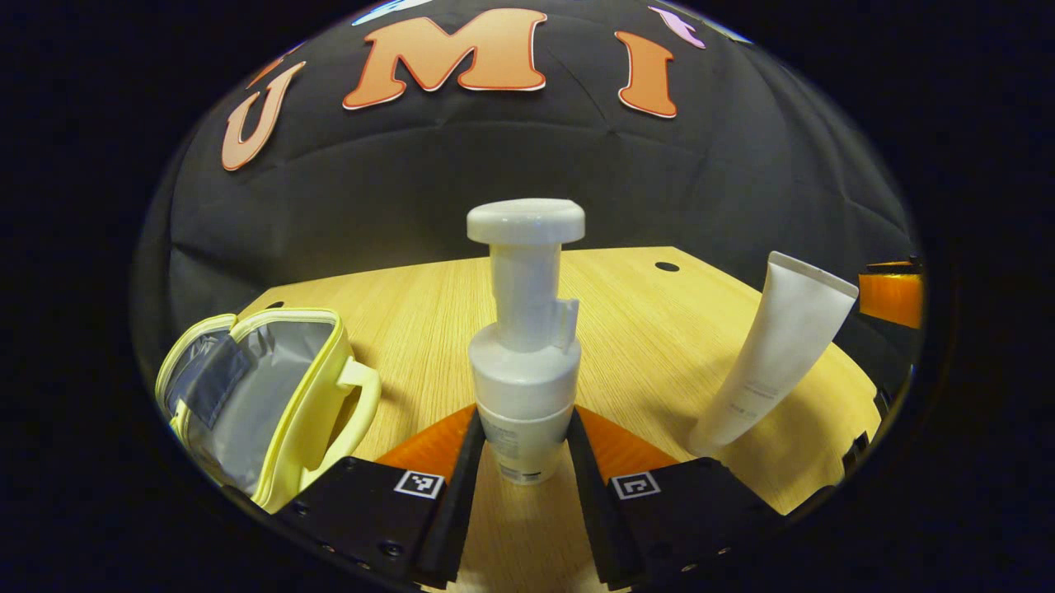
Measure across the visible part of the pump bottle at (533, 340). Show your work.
Physical size ≈ 4.4 cm
Endpoints: (470, 342), (577, 340)
Apparent size = √((577 - 470)² + (342 - 340)²) = 107 px
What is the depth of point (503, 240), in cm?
7.8
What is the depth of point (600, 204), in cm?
51.9
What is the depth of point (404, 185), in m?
0.41
